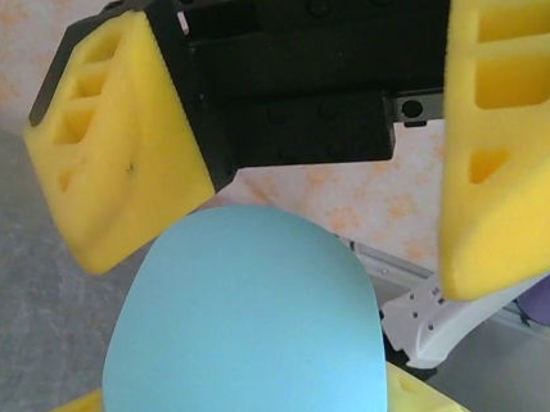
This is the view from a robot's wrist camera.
Prompt: Camera distance of the surface at (242, 81) in cm? Format: JSON
Response: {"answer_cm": 15.5}

Prompt: dist the surface at (14, 5) to the surface at (540, 111) in cm? Format: JSON
Response: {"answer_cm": 74.4}

Prompt: What is the depth value of the surface at (283, 21) in cm? Format: JSON
Response: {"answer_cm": 14.0}

Prompt: depth of the surface at (14, 5)
(Unit: cm) Format: JSON
Response: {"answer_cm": 65.5}

Prompt: I want to know how far the surface at (540, 111) is from the camera. (Unit: cm) Format: JSON
Response: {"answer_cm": 7.6}

